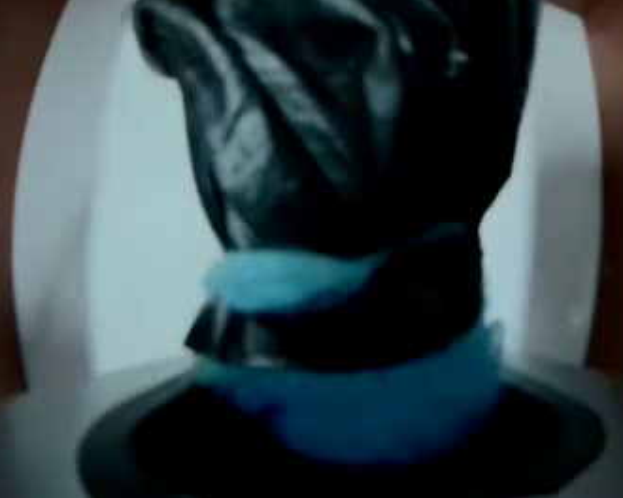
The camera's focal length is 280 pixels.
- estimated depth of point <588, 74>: 8.4 centimeters
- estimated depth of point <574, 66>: 8.4 centimeters
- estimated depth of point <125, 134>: 9.4 centimeters
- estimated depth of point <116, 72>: 9.0 centimeters
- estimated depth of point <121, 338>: 10.7 centimeters
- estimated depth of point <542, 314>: 9.9 centimeters
